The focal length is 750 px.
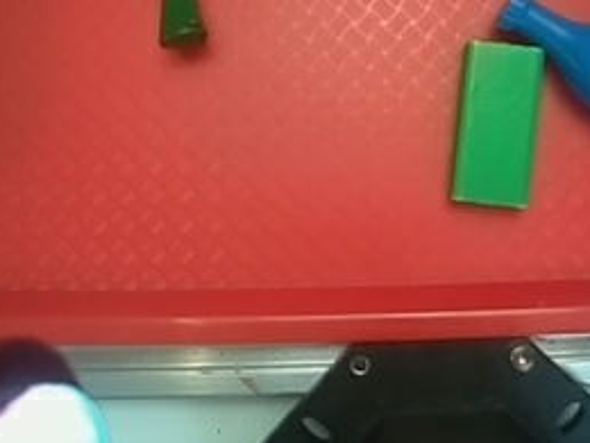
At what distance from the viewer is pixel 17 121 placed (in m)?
0.303

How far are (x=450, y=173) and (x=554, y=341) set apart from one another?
0.076 meters

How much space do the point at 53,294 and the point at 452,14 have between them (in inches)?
7.47

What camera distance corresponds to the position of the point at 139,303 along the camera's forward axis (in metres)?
0.296

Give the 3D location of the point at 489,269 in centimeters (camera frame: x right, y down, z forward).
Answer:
(7.4, 1.9, 28.8)

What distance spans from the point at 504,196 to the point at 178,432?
15.4 cm

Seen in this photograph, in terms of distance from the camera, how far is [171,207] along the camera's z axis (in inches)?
11.77

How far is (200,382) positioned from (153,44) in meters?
0.133

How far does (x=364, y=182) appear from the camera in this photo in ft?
0.955

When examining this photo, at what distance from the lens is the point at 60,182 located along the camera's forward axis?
303 mm

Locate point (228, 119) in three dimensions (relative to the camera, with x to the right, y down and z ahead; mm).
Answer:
(-27, -39, 295)

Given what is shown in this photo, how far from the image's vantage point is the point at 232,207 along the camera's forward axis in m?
0.297

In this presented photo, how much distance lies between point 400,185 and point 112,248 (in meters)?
0.114

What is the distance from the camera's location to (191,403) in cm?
30.3

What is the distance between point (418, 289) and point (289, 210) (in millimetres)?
58

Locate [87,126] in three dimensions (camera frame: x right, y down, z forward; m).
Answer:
(-0.082, -0.037, 0.301)

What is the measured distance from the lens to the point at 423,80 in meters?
0.287

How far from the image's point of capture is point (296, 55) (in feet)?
0.957
